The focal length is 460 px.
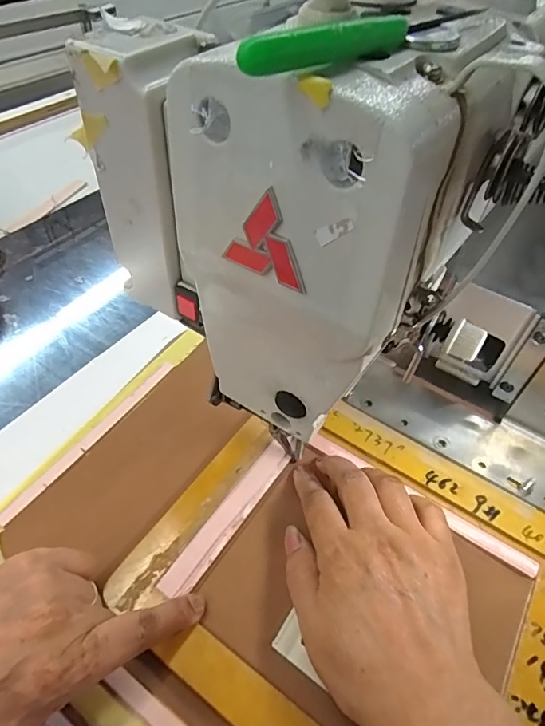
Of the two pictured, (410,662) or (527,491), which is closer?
(410,662)

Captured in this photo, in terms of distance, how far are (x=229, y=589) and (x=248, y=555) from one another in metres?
0.023

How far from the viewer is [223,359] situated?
0.259 metres

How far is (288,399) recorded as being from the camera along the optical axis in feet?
0.792

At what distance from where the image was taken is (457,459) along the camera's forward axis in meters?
0.332

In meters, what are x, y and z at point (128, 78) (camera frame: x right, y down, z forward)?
(-0.054, -0.105, 0.172)

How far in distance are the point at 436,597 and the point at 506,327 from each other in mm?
184

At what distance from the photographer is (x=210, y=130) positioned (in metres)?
0.161

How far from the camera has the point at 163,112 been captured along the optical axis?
176mm

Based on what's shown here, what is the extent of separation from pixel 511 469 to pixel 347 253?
0.249m

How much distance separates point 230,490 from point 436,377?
0.192 m

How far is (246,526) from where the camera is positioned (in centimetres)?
30.6

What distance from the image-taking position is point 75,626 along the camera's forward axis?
0.215 m

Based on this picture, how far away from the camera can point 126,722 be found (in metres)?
0.236

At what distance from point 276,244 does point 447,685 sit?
207 millimetres

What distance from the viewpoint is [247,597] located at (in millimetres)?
280

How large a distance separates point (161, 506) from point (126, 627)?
92 millimetres

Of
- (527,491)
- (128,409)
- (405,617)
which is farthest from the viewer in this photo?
(128,409)

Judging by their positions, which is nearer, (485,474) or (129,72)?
(129,72)

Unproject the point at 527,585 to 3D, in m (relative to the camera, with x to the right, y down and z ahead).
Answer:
(0.158, 0.138, 0.287)

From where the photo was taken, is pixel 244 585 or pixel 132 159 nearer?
pixel 132 159

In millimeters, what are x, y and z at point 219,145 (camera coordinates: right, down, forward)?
(-19, -76, 163)

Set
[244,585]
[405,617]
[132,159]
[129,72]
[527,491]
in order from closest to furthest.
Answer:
[129,72]
[132,159]
[405,617]
[244,585]
[527,491]
